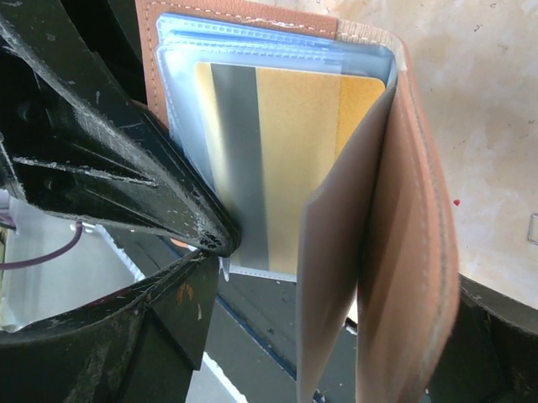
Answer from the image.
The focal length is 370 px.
Prompt: how much do we shift the wrist sideways to center the fingers on the brown cover at [403, 276]
Response: 0.8 inches to the right

Prompt: The brown cover at [403, 276] is how far from the camera?
Response: 2.8 inches

